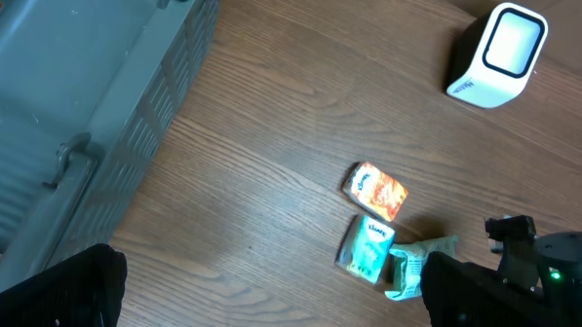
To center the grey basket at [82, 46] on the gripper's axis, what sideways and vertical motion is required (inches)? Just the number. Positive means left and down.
[9.3, -0.8]
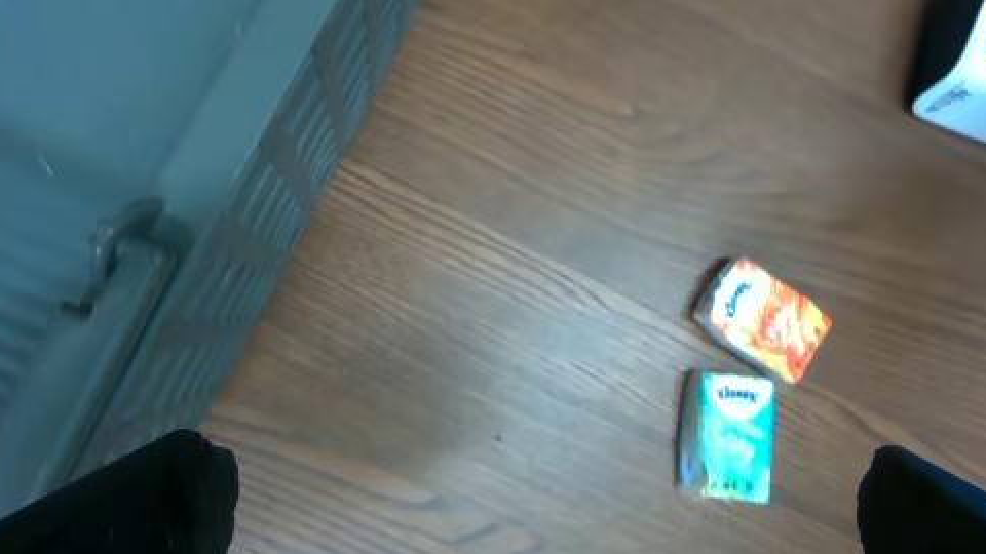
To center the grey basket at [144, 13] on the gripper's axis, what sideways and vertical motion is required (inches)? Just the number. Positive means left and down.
[9.3, -0.8]
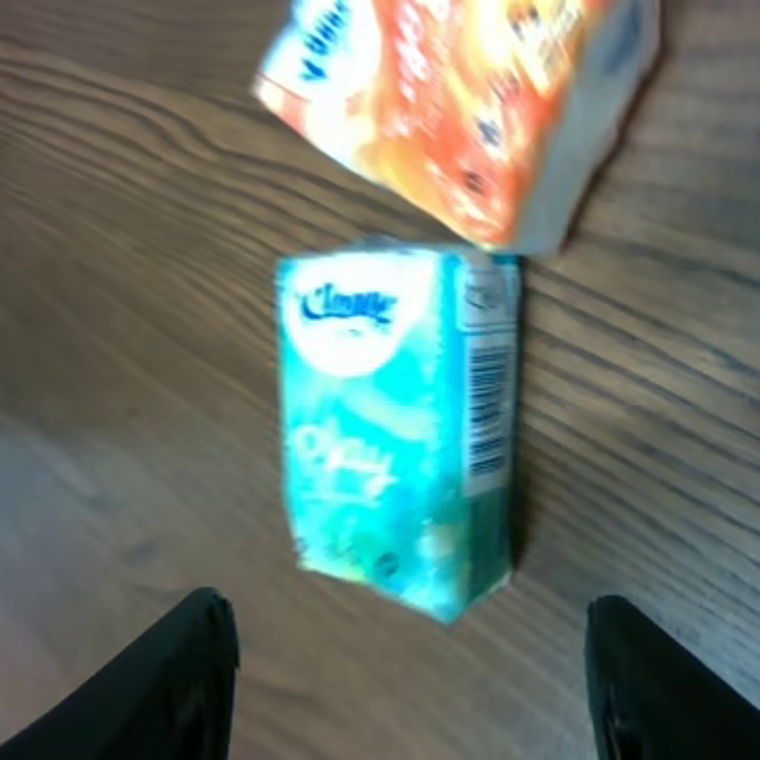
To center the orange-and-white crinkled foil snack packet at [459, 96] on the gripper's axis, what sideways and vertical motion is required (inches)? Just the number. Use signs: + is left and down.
[-0.2, -2.6]
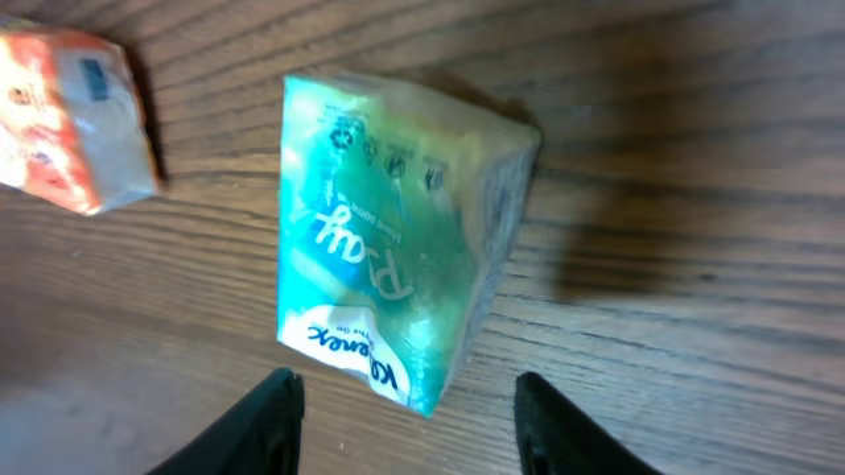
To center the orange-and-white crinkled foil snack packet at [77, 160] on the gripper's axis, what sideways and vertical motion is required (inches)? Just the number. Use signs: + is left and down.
[4.0, -1.5]
